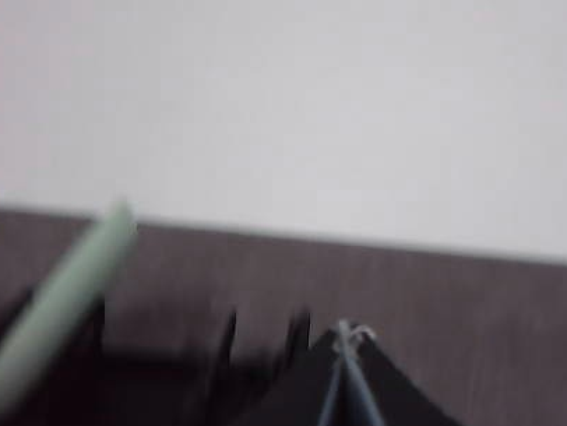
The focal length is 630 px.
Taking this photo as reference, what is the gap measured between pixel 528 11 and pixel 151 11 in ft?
1.40

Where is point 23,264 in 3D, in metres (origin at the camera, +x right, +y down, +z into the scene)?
(-0.288, 0.058, 0.739)

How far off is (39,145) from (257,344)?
410 millimetres

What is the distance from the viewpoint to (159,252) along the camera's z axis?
2.572ft

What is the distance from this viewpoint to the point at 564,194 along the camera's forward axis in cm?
77.0

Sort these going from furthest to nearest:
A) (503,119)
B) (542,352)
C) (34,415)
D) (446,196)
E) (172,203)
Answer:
1. (172,203)
2. (446,196)
3. (503,119)
4. (542,352)
5. (34,415)

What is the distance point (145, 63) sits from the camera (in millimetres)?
771

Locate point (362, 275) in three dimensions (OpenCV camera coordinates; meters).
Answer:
(0.095, 0.076, 0.756)

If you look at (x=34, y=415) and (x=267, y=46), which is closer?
(x=34, y=415)

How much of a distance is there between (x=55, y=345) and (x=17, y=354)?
0.02m

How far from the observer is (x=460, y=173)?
0.78 metres

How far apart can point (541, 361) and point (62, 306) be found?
455 millimetres

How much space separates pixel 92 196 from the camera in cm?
85.9

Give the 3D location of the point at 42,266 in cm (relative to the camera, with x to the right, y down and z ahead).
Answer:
(-26.7, 6.0, 73.7)

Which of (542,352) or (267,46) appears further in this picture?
(267,46)

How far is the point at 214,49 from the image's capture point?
752 mm

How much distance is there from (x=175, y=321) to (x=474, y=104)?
1.388 feet

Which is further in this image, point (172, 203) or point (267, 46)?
point (172, 203)

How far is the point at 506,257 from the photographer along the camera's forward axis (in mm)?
816

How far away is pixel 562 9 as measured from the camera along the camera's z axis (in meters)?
0.68

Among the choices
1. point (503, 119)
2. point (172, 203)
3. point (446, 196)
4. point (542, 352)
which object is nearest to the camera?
point (542, 352)

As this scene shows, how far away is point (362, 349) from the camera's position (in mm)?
117

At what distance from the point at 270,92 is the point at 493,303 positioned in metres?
0.36
